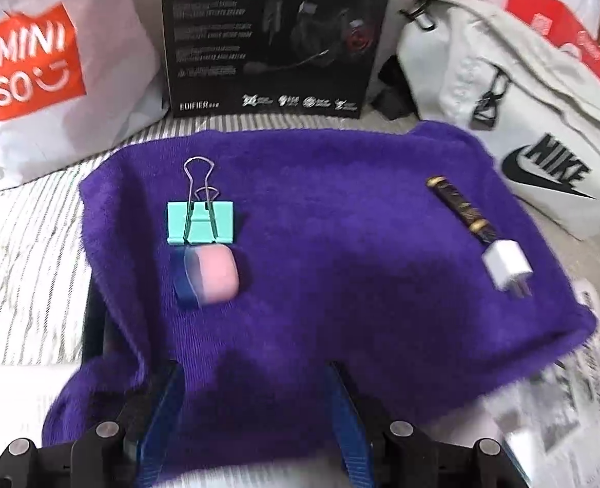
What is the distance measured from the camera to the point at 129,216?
17.5 centimetres

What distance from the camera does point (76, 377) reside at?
9.8 cm

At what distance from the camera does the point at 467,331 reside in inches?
7.24

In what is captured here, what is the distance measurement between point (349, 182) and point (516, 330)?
0.176m

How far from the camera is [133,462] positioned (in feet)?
0.181

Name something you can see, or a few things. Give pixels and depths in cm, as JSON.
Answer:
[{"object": "purple towel", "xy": [336, 259], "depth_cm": 20.2}, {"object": "mint binder clip", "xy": [201, 223], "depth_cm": 19.0}]

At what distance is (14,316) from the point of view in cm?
14.3

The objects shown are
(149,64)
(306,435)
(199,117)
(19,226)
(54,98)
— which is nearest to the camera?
(306,435)

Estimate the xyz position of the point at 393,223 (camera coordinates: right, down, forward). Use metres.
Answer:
(0.072, -0.017, 0.234)

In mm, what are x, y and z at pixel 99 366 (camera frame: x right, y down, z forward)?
(-86, 51, 108)

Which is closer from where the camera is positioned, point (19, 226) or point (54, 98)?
point (54, 98)

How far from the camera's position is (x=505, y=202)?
9.84 inches

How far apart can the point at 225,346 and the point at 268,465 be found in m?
0.066

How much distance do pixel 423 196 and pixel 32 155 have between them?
0.348 metres

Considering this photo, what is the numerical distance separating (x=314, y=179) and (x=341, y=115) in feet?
0.459

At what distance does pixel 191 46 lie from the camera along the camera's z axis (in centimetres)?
24.0

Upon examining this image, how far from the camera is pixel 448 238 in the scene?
0.770 feet

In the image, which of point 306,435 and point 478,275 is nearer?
point 306,435
